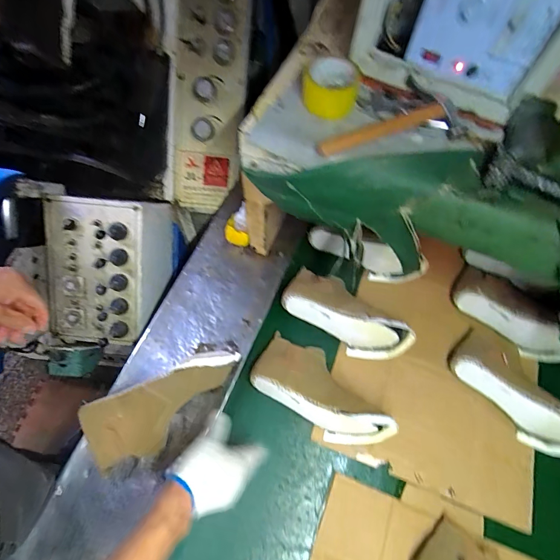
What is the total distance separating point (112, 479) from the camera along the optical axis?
62.7cm

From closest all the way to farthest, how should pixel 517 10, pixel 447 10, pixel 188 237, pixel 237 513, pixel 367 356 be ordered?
pixel 517 10 < pixel 447 10 < pixel 237 513 < pixel 367 356 < pixel 188 237

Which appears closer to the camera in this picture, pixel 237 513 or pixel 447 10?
pixel 447 10

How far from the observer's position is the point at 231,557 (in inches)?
24.29

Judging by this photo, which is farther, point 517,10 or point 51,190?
point 51,190

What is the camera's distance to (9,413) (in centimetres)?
134.1

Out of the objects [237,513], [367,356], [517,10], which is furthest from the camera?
[367,356]

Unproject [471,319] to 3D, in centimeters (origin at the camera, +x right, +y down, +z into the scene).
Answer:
(45.5, 9.4, 81.7)

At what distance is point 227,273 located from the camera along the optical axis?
83.3cm

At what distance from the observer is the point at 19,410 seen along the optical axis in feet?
4.433

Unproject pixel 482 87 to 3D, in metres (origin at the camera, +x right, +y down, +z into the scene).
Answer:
(0.319, -0.303, 0.546)

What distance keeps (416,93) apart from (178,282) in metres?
0.611

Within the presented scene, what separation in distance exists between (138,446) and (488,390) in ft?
2.260

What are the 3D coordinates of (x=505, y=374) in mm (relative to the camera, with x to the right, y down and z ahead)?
(459, 192, 697)

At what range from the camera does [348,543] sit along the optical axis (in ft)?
2.054

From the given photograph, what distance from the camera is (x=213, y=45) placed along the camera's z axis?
0.922 meters

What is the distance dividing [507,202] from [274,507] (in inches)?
25.80

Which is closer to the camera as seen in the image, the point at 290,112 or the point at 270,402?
the point at 290,112

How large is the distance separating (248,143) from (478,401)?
701 mm

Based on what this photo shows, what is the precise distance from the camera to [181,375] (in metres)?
0.622

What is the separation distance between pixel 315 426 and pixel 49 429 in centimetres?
118.2

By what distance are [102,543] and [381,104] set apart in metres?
0.866

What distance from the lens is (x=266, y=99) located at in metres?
0.587
